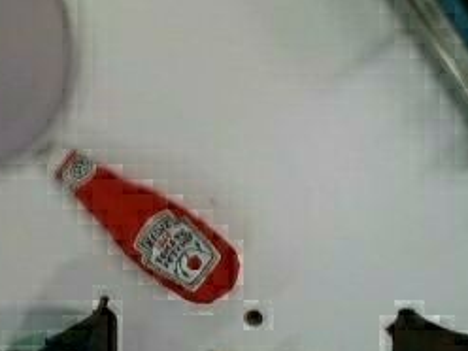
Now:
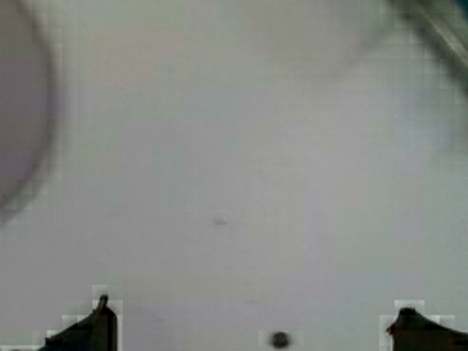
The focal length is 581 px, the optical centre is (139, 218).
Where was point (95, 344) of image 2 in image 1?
on the gripper
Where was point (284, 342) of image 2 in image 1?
[258, 319]
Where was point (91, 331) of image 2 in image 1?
on the gripper
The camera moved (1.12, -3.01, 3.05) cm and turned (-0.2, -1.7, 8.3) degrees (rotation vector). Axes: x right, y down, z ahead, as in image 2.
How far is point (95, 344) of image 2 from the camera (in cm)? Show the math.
In image 1: it moves with the camera, so can't triangulate
Depth ≈ 12.9 cm
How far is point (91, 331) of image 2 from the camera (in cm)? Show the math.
In image 1: it moves with the camera, so can't triangulate
Depth ≈ 13.6 cm
